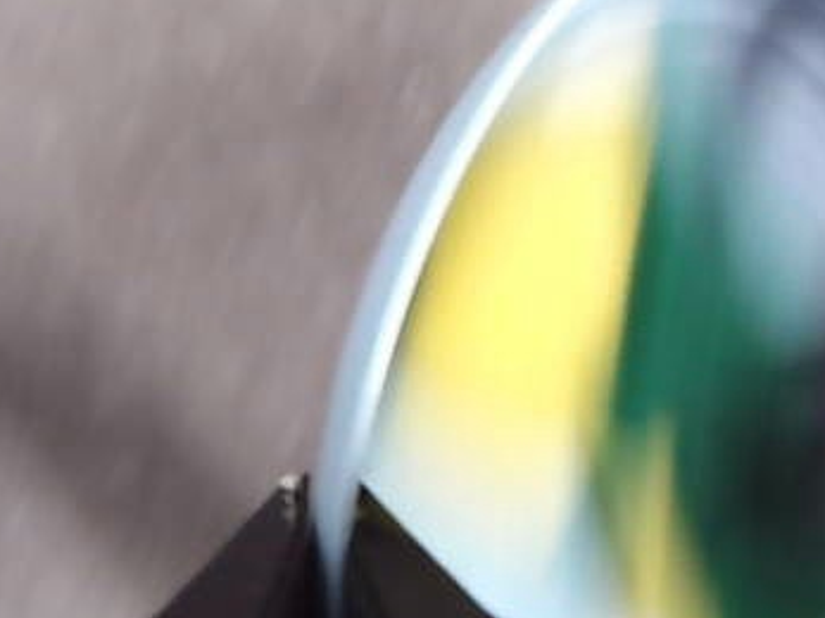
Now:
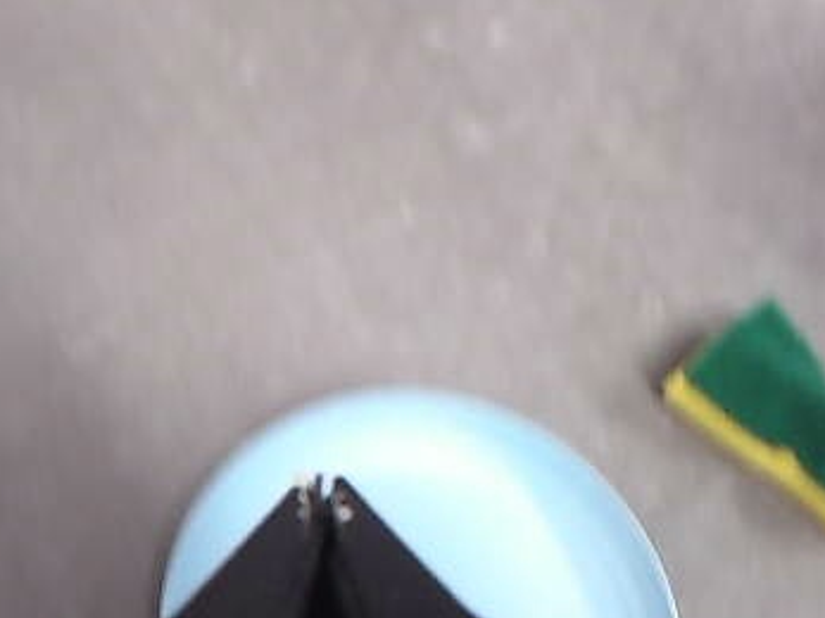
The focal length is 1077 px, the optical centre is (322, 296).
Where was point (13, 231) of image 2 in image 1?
out of view
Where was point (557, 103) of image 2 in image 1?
out of view
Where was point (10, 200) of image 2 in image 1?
out of view
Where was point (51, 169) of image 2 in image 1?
out of view
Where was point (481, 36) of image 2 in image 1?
out of view
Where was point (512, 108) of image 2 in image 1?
out of view
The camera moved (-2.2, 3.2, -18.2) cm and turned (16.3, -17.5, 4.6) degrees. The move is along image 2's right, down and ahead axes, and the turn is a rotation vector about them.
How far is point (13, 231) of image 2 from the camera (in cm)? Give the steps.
In image 1: out of view, so can't triangulate
Estimated depth: about 57.1 cm
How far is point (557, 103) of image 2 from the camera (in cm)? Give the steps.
In image 1: out of view, so can't triangulate
Estimated depth: about 65.1 cm
